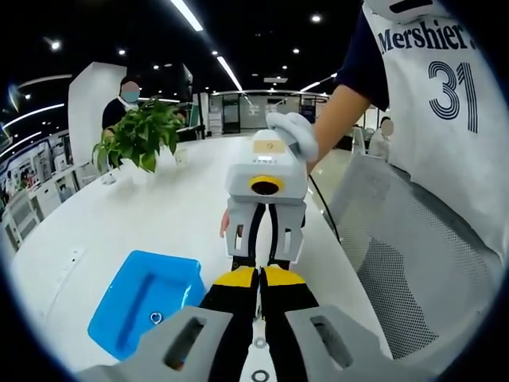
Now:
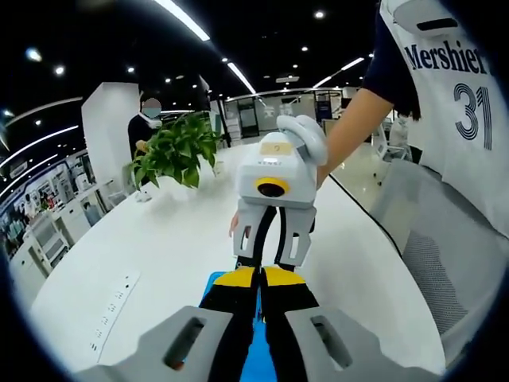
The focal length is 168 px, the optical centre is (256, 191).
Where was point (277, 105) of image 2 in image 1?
[263, 105]
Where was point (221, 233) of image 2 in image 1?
[163, 218]
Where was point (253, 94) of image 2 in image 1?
[239, 91]
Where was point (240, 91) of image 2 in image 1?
[227, 87]
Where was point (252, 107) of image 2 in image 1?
[237, 103]
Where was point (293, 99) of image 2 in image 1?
[279, 101]
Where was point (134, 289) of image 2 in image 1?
[80, 263]
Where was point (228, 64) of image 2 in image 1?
[218, 57]
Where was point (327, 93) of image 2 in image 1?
[313, 98]
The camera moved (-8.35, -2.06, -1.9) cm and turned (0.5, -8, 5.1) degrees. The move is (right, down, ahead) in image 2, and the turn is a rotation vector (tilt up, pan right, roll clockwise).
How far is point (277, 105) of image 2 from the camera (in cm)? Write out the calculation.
Same point in image 1: (263, 105)
Lens distortion: too large to triangulate
Depth by eye: about 492.4 cm
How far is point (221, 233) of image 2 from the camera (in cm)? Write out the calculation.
Same point in image 1: (163, 218)
Lens distortion: too large to triangulate
Depth by eye: about 41.9 cm
